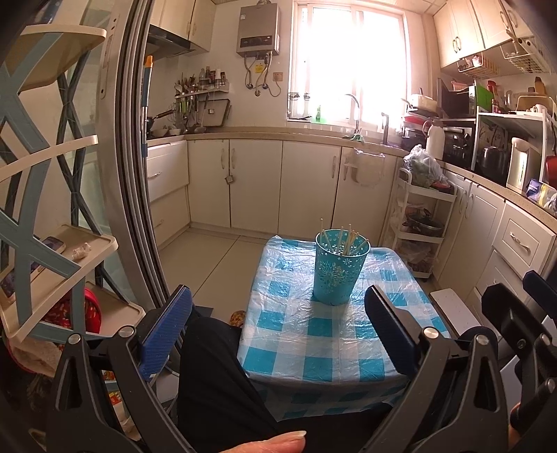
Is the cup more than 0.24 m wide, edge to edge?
No.
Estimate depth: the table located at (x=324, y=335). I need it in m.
0.415 m.
